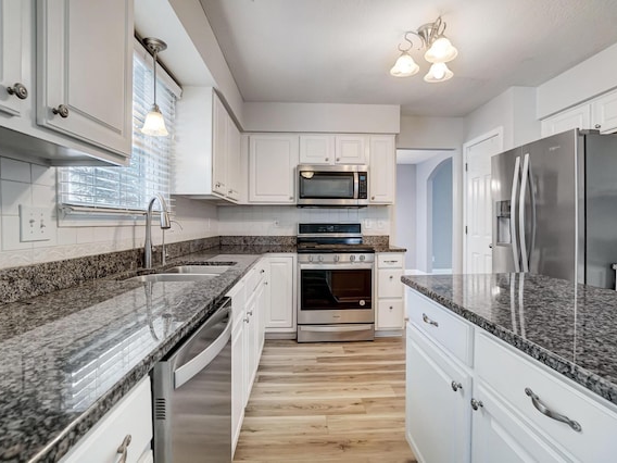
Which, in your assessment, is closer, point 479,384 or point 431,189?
point 479,384

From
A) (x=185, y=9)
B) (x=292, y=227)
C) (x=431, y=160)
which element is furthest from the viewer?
(x=431, y=160)

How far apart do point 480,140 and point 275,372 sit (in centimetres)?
313

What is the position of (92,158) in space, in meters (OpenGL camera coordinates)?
(-0.71, 0.24, -1.03)

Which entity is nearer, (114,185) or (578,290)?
(578,290)

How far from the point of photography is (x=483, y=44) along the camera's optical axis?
7.08 feet

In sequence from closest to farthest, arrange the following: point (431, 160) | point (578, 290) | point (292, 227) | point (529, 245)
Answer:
point (578, 290) → point (529, 245) → point (292, 227) → point (431, 160)

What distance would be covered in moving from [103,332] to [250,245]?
9.14ft

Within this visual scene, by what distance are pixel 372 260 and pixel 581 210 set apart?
1600 millimetres

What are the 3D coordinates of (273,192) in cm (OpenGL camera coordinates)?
(-37, 41, -328)

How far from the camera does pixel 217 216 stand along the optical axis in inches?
137

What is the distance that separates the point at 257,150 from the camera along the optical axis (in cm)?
328

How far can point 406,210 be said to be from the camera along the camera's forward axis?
273 inches

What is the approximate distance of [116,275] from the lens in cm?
145

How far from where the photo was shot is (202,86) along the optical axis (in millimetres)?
2199

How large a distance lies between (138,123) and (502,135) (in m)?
3.12

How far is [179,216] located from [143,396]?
192cm

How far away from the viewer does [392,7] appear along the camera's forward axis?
1.79 metres

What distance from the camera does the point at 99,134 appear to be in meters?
0.95

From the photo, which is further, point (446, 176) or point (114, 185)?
point (446, 176)

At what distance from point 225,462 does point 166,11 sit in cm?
194

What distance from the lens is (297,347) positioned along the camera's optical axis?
9.42 feet

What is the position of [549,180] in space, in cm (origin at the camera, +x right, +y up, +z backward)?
(165, 35, -208)
